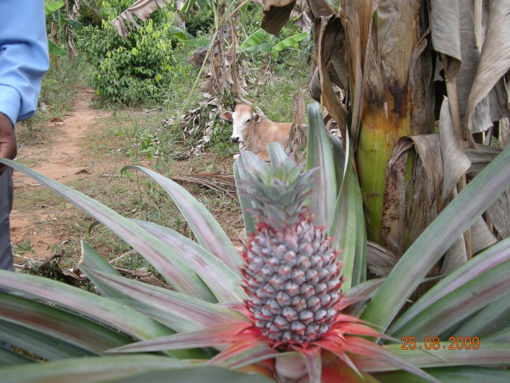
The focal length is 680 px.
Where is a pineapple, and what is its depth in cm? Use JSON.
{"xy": [288, 258], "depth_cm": 71.1}
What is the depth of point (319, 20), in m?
0.876
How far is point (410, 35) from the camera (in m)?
0.825
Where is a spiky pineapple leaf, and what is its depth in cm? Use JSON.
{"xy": [171, 305], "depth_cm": 74.6}
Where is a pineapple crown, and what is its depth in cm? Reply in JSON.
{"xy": [278, 192], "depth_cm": 69.0}
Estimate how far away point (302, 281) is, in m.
0.716
